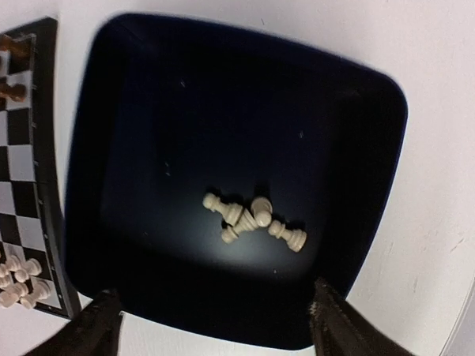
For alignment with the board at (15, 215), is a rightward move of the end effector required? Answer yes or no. no
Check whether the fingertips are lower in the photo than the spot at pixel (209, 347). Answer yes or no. no
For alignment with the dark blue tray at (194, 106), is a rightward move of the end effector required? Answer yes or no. no
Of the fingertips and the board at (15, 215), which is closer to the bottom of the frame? the fingertips
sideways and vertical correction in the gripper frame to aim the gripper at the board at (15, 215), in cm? left: 18.5, down: 4.3
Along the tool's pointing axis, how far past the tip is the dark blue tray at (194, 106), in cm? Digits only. 12.7
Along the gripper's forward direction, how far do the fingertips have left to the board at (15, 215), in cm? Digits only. 10.2
